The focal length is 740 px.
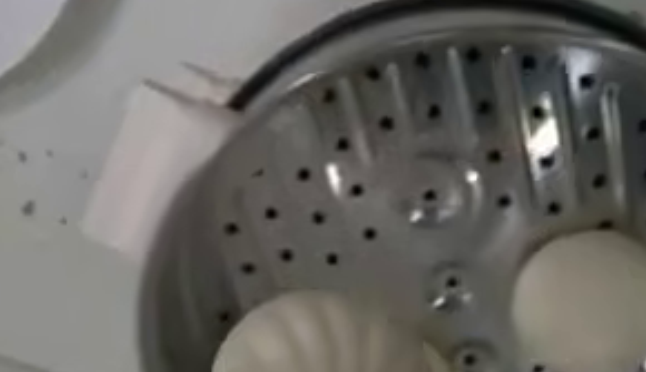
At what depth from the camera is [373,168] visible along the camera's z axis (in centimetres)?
36.6

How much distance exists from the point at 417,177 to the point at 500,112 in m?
0.049

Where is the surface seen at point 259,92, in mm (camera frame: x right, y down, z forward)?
(-29, -41, 331)

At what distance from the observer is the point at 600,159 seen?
358 millimetres

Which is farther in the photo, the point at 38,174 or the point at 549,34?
the point at 38,174

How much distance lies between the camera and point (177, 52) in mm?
499

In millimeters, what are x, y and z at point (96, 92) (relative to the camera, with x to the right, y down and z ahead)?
(-158, -65, 512)

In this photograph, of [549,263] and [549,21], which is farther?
[549,263]

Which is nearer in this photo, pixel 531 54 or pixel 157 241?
pixel 157 241

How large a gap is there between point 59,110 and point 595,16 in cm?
36.1

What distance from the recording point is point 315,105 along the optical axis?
354 millimetres

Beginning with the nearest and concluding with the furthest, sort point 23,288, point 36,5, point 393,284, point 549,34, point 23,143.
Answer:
point 549,34 → point 393,284 → point 36,5 → point 23,143 → point 23,288

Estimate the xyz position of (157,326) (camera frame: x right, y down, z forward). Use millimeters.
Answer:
(-77, 65, 333)

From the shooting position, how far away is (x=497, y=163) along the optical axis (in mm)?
362

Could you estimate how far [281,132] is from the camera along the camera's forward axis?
1.184 feet

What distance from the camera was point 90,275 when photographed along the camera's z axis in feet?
1.890

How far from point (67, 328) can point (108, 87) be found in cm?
21.6

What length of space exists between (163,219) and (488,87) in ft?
0.525

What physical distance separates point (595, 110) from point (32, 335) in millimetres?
477

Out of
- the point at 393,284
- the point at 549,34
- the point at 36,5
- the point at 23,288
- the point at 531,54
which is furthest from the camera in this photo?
the point at 23,288

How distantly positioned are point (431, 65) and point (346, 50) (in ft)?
0.148

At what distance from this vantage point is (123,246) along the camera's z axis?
1.088 ft

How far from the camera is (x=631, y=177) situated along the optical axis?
1.184 feet
